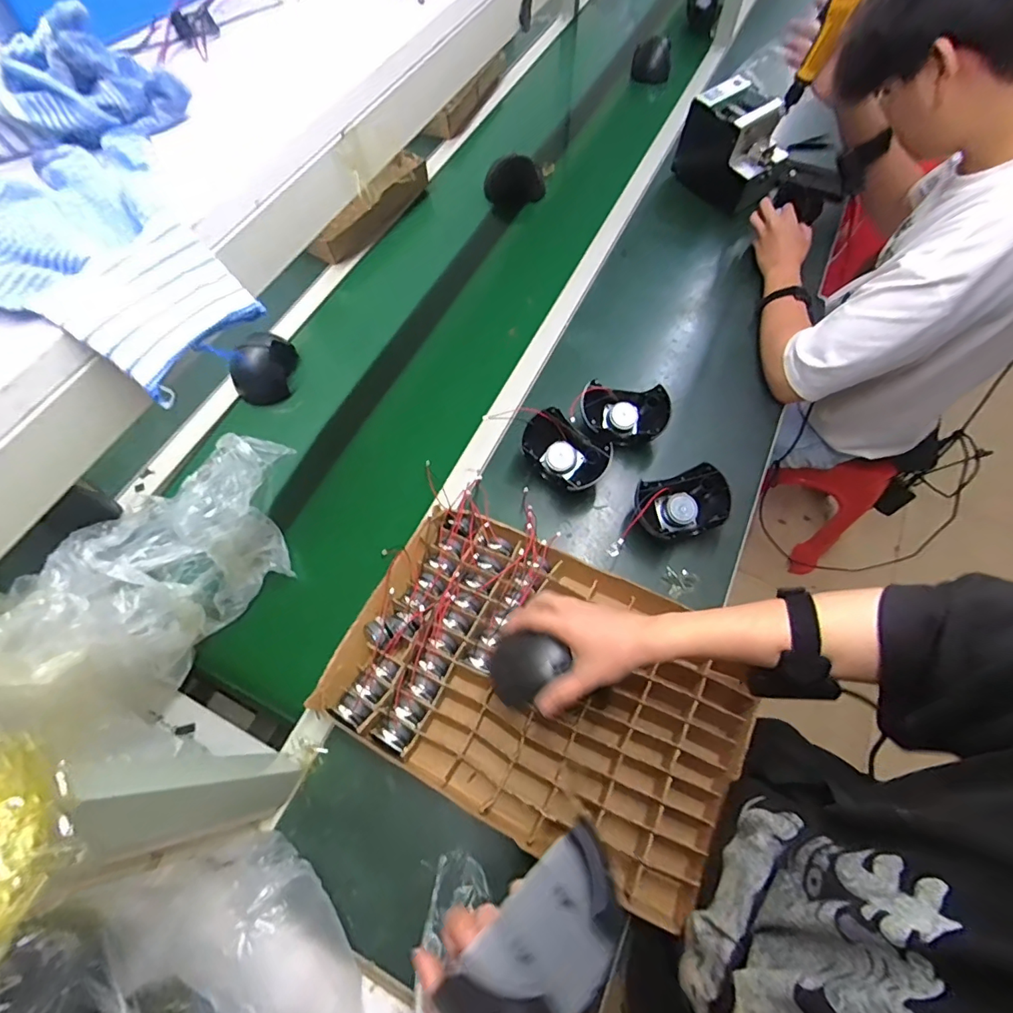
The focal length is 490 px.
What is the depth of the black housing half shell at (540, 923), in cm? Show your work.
Edge pixels: (590, 823), (437, 1012)
Real span ~ 14.6 cm
Apparent span = sqrt((590 - 437)**2 + (1012 - 823)**2) = 243 px
Depth = focal length * real span / apparent span = 490 * 14.6 / 243 = 29.4 cm
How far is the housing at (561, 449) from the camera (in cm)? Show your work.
Edge pixels: (525, 424), (599, 479)
Real span ~ 13.8 cm
Apparent span = sqrt((599 - 525)**2 + (479 - 424)**2) = 92 px
Depth = focal length * real span / apparent span = 490 * 13.8 / 92 = 73.5 cm
